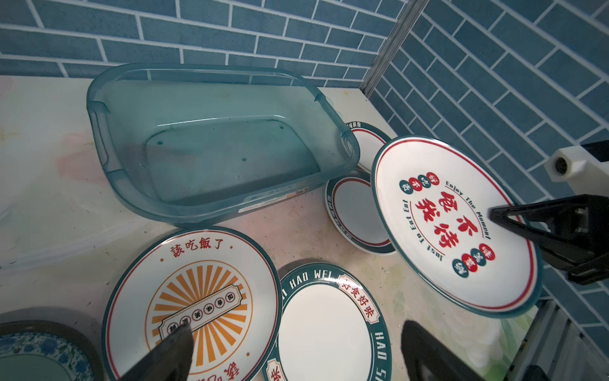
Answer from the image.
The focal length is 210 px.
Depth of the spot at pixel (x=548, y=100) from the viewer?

Somewhere near 43.8 cm.

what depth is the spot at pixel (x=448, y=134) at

59.8 cm, roughly.

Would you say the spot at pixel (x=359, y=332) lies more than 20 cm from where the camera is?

yes

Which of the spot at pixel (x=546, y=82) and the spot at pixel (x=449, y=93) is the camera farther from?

The spot at pixel (x=449, y=93) is deeper.

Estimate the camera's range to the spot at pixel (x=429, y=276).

Its depth is about 19.9 cm.

